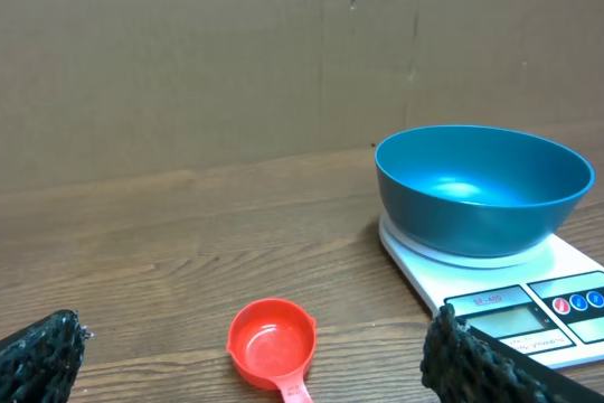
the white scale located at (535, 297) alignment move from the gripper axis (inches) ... right by 8.6, down by 4.7
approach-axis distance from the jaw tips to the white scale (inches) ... 6.0
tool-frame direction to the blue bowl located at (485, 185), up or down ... down
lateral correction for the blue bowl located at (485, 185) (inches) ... right by 9.4
